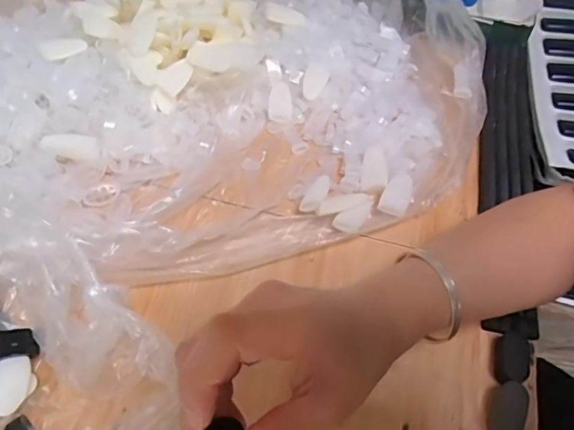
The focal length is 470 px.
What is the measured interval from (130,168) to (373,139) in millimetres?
228

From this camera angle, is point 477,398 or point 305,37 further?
point 305,37

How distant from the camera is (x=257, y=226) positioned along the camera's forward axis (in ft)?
1.32

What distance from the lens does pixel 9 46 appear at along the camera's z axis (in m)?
0.45

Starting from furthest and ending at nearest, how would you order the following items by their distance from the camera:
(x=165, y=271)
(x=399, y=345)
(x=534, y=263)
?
1. (x=165, y=271)
2. (x=534, y=263)
3. (x=399, y=345)

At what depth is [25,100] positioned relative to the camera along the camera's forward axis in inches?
16.86

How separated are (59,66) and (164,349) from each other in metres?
0.29

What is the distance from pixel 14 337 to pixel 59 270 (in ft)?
0.17

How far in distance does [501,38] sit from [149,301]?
0.47 metres

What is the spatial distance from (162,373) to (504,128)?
39.2 centimetres

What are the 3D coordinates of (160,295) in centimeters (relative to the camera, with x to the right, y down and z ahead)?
(-10.0, 6.4, 37.0)

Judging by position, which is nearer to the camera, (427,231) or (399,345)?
(399,345)

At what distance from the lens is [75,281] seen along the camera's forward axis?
13.27 inches

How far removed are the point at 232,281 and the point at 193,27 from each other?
0.25 m

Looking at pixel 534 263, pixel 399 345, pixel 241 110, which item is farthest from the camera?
pixel 241 110

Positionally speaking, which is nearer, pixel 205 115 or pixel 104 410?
pixel 104 410

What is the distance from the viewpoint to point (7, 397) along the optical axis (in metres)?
0.30

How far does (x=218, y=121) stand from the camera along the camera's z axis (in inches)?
17.67

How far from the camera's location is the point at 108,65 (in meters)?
0.46

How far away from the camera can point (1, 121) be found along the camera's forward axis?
0.42m

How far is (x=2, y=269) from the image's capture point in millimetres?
316

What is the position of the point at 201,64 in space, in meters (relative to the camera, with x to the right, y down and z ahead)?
(-0.081, -0.143, 0.444)

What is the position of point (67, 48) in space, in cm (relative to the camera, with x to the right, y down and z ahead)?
(-21.2, -16.1, 44.7)
